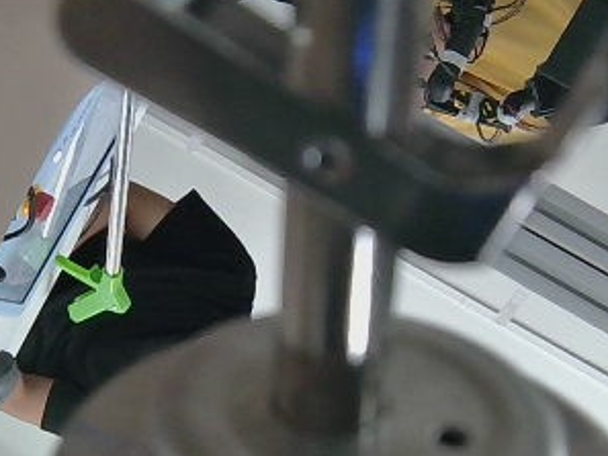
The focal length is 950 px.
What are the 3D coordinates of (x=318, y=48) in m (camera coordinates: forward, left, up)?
(0.114, -0.002, 0.021)

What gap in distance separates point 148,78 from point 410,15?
0.113 feet

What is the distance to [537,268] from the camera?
587 mm

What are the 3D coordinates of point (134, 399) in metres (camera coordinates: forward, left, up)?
(0.139, 0.025, -0.026)

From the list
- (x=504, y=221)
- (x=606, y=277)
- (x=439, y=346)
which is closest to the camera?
(x=504, y=221)

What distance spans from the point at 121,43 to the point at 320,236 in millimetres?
36

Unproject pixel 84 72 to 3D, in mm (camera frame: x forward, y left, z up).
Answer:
(615, 143, 102)

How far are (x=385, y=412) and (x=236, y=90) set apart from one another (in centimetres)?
4.8

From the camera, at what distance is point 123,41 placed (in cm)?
12.4

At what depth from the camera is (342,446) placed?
123mm

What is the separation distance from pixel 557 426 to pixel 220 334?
1.98 inches

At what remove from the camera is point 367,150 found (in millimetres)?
114

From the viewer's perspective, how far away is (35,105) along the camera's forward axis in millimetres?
555

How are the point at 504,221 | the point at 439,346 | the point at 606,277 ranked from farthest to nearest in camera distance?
the point at 606,277, the point at 439,346, the point at 504,221

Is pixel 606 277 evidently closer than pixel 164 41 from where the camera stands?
No

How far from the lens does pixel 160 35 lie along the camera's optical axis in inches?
4.79

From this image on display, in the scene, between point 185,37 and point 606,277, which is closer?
point 185,37

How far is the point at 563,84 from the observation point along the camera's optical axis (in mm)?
1226

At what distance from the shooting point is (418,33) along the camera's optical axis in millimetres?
115

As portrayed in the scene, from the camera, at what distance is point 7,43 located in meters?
0.468

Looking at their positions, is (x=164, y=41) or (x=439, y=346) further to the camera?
(x=439, y=346)

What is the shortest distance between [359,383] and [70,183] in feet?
3.015

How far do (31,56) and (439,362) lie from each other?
1.386 feet
